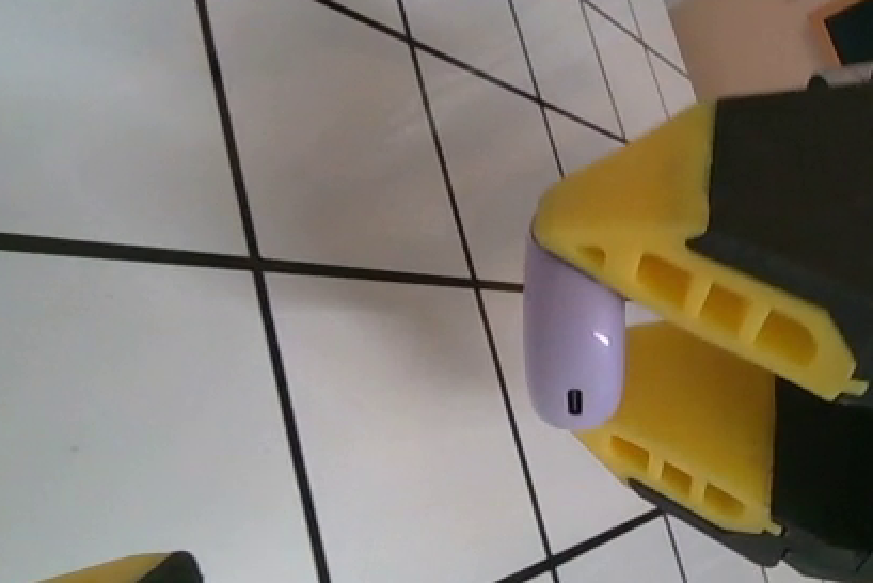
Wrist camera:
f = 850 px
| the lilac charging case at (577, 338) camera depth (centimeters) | 16 |
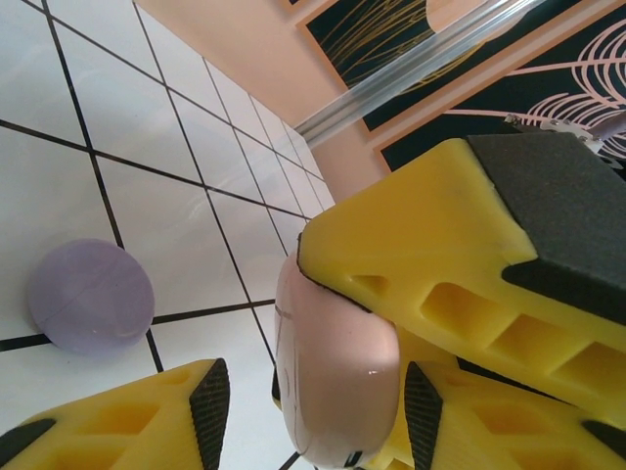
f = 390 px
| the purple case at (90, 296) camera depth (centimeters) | 15 |
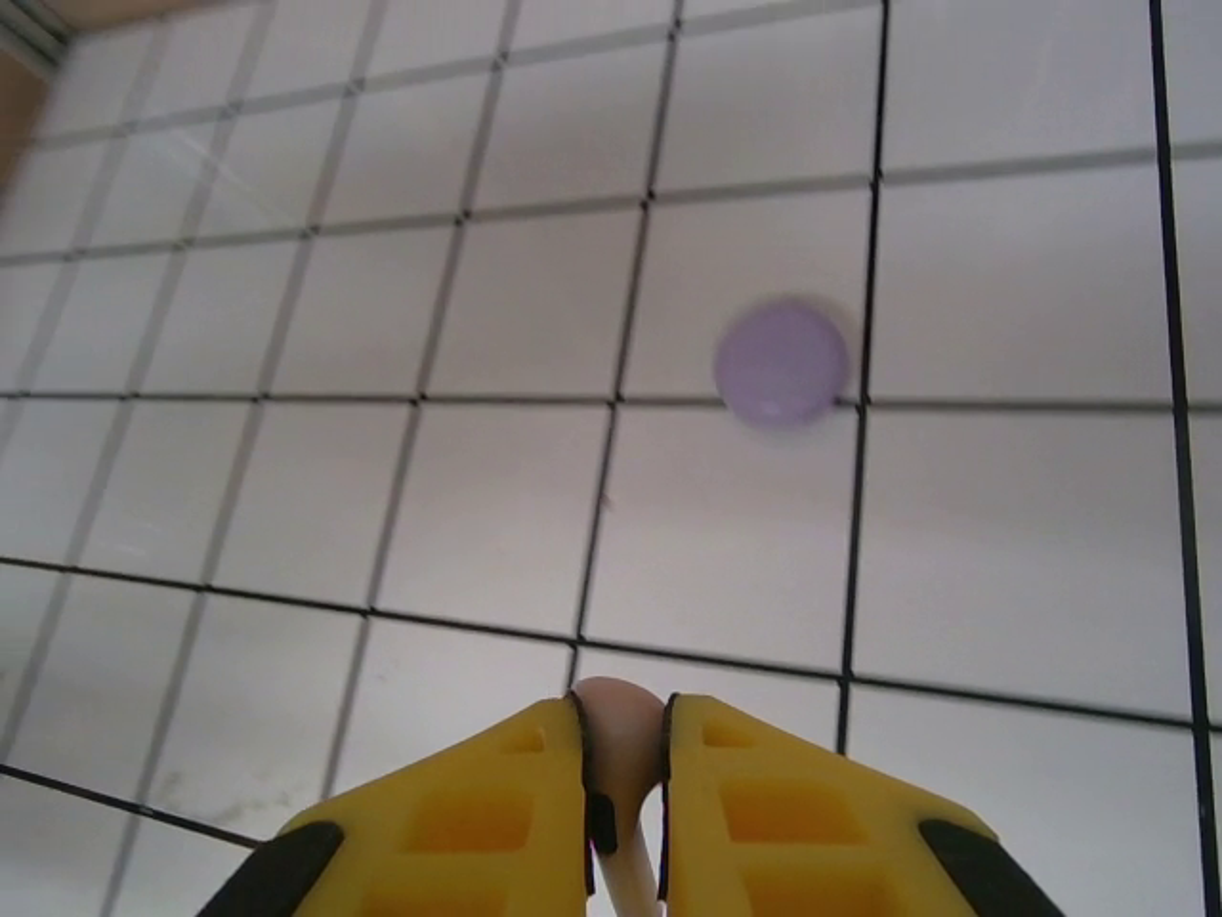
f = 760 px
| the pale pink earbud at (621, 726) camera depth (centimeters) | 9 |
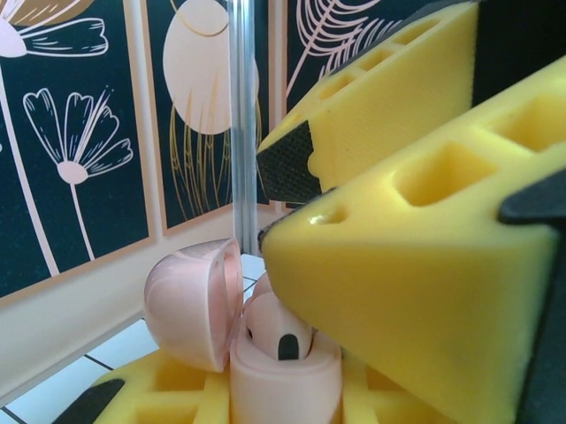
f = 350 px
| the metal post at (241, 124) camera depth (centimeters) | 78 |
